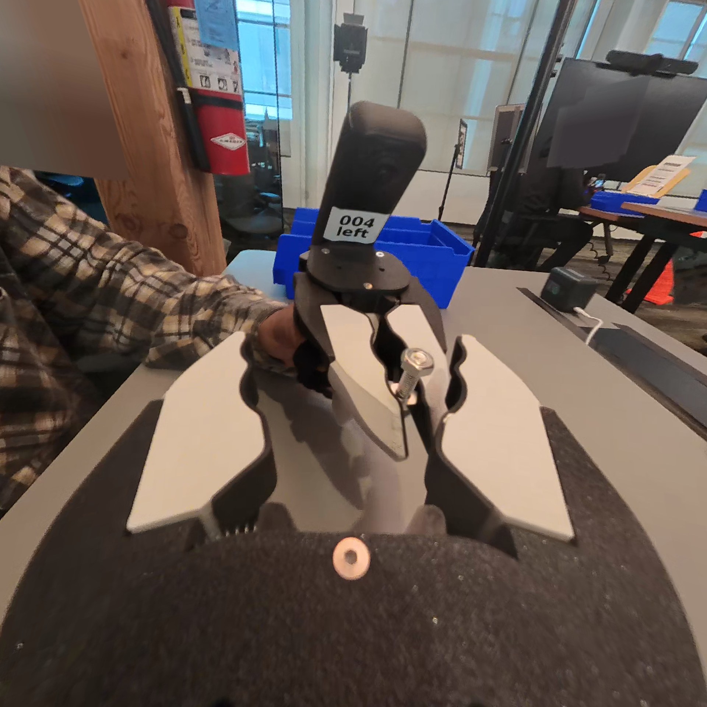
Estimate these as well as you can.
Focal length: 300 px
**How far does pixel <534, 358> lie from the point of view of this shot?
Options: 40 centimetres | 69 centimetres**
40 centimetres

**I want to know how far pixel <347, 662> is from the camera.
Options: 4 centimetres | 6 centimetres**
4 centimetres

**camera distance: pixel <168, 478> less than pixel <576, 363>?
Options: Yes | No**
Yes

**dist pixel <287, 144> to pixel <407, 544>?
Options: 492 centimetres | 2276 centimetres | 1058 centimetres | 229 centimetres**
492 centimetres

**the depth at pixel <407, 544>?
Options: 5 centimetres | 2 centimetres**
5 centimetres

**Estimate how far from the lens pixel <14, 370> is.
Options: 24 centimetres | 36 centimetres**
24 centimetres

